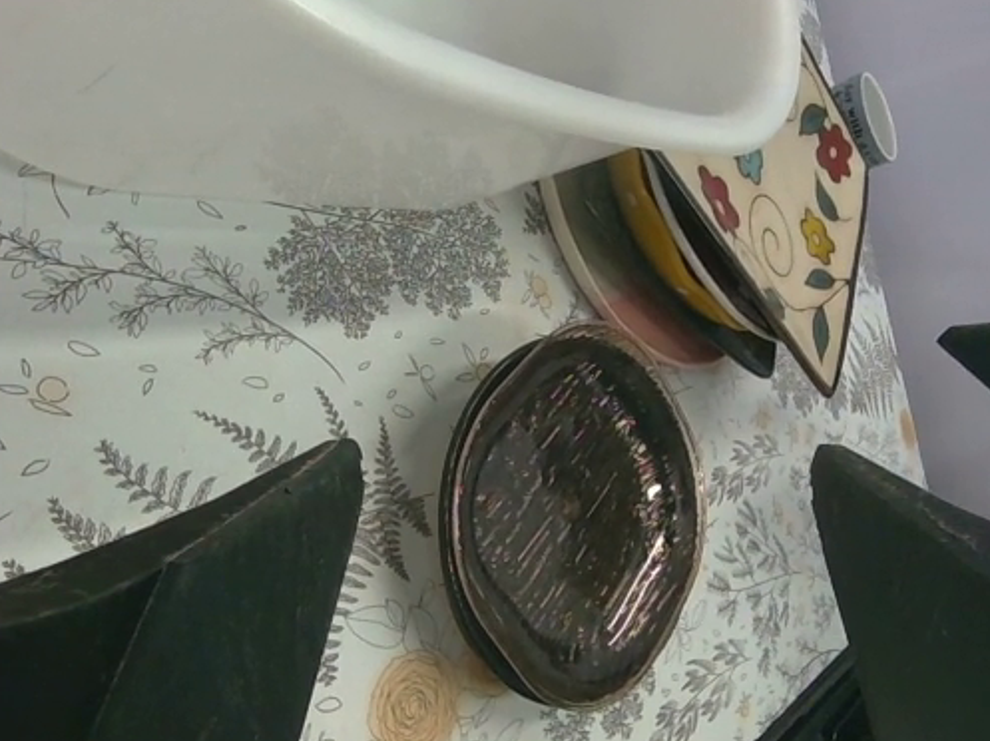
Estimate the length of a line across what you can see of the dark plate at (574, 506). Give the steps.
True size ≈ 14.5 cm
Opposite edges: (572, 329), (572, 706)
Size in the image = 706 - 329 = 377 px
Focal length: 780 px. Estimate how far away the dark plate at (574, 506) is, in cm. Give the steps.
Depth = focal length · true size / size in the image = 780 · 14.5 / 377 = 30.0 cm
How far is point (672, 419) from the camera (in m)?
0.37
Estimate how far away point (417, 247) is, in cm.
32.4
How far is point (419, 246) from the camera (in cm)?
32.4
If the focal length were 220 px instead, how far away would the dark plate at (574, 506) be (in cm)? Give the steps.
Depth = focal length · true size / size in the image = 220 · 14.5 / 377 = 8.5 cm
